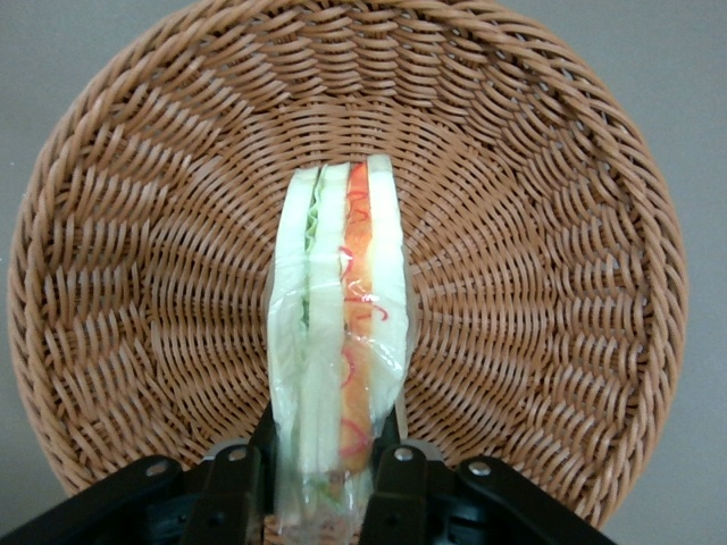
Q1. What's the depth of the sandwich at (341, 341) in this frame? Answer in centimetres.
A1. about 14.0 centimetres

Q2. Depth estimate for the basket at (545, 227), please. Answer in centimetres.
A2. about 22.7 centimetres

Q3. Is the surface at (695, 405) less than 20 centimetres away from where the picture was taken?
A3. no

